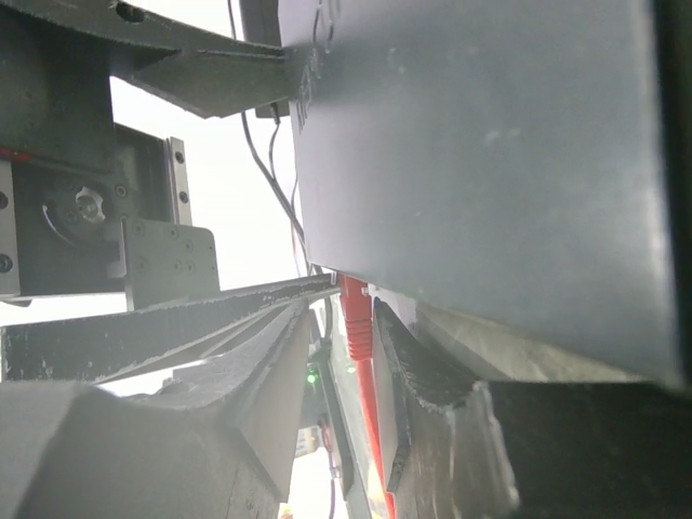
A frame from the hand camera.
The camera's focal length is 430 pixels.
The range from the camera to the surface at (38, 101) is 14.2 cm.
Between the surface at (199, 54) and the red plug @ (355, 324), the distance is 11.6 cm.
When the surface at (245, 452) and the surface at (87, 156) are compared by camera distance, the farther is the surface at (87, 156).
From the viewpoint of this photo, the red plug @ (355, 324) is 15.0 cm away.
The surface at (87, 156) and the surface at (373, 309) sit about 12.0 cm from each other.
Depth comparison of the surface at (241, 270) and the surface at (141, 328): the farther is the surface at (241, 270).
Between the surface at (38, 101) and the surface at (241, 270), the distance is 55.6 cm.
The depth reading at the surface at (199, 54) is 15.8 cm.
